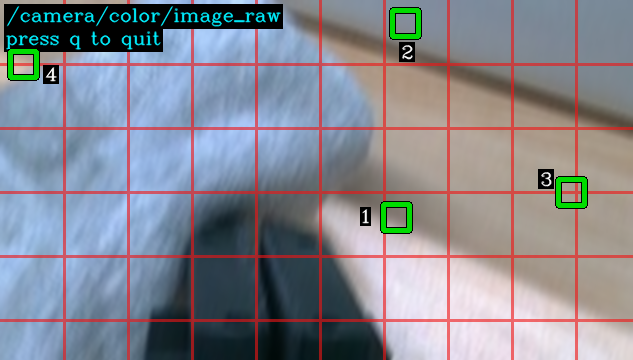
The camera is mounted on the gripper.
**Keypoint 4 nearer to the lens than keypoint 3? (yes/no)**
no

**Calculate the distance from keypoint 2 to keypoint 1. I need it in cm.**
about 4.7 cm

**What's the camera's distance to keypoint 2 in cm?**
about 16.4 cm

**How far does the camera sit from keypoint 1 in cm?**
about 14.5 cm

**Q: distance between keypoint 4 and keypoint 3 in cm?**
about 14.2 cm

